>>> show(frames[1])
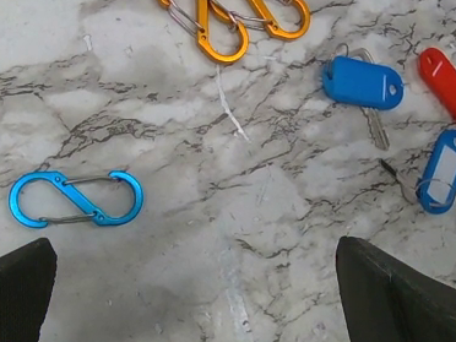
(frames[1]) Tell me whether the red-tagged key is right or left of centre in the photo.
right

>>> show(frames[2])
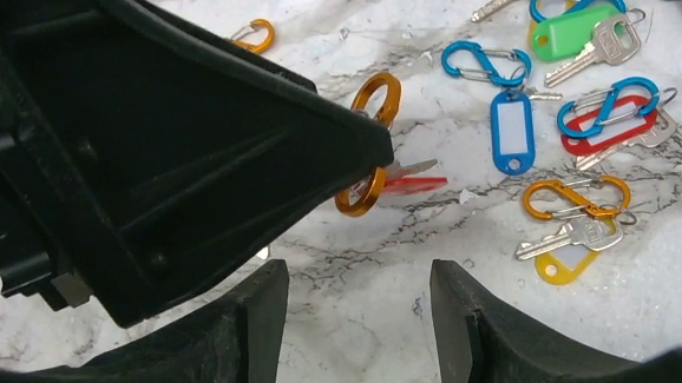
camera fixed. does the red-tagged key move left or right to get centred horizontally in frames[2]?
left

